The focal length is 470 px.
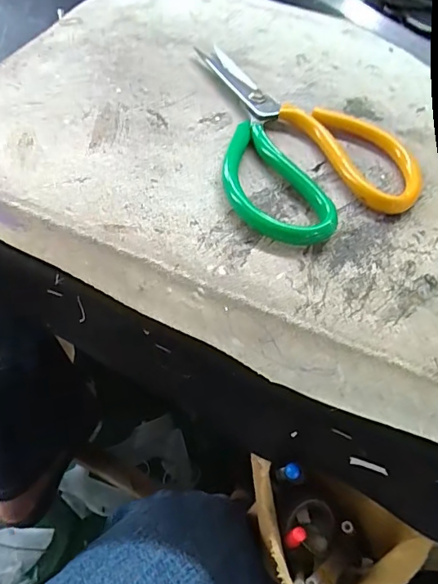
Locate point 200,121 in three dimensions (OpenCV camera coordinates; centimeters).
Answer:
(-1.2, -11.1, 30.4)

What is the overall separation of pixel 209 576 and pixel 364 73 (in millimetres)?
352

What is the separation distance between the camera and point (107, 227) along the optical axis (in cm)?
25.1

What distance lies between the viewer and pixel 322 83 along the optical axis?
33.5 cm

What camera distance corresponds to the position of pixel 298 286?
23.4 cm

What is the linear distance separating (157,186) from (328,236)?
4.00 inches

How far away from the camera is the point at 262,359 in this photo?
229 millimetres

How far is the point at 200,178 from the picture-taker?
0.276m

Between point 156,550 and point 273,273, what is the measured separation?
0.176 m

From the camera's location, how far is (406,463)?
22.9 cm

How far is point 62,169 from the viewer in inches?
10.78

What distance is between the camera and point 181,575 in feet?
0.866

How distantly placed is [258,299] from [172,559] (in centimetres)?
16.2

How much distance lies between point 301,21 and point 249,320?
286 millimetres

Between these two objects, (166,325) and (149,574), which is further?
(149,574)

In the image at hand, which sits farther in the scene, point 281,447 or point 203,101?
point 203,101

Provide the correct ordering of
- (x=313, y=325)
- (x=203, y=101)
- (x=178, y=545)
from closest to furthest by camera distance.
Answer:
1. (x=313, y=325)
2. (x=178, y=545)
3. (x=203, y=101)

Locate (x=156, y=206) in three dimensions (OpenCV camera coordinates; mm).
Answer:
(-35, -48, 260)

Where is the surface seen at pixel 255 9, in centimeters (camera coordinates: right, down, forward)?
(3.0, -23.5, 38.9)

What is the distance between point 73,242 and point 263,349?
0.115 metres

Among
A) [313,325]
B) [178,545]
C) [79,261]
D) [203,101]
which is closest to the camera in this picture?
[313,325]

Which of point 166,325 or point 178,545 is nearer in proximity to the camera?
point 166,325

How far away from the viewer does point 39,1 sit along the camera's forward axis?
0.450 meters
